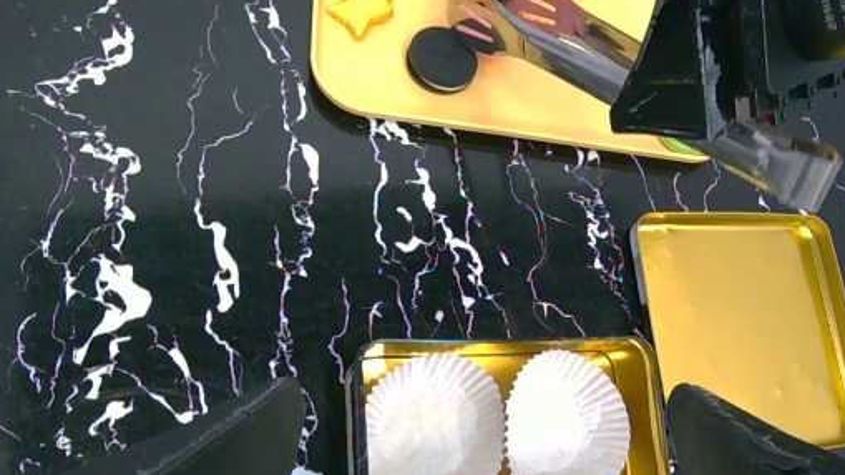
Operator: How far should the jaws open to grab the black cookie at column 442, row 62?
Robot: 46 mm
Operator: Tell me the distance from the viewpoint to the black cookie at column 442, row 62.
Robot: 425 mm
